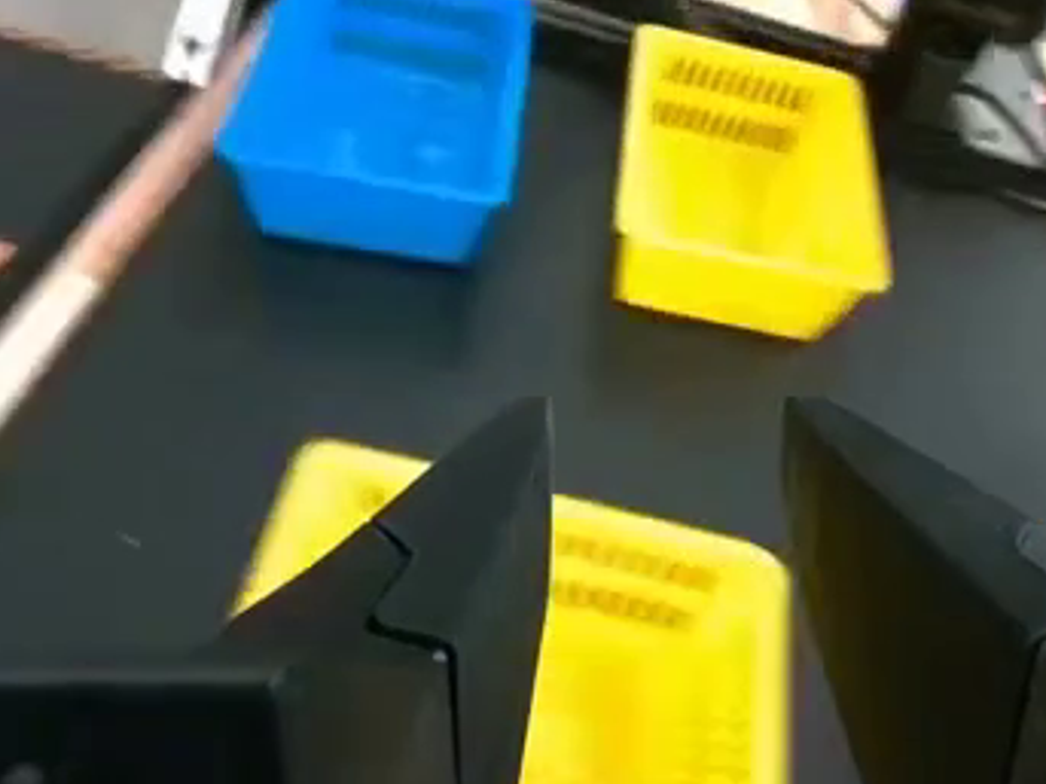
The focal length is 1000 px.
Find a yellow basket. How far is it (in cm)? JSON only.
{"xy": [748, 193], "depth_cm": 51.9}
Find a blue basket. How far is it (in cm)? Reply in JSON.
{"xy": [370, 135], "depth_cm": 48.2}
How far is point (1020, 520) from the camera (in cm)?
7.8
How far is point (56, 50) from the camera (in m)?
0.486
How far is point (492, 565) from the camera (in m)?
0.069
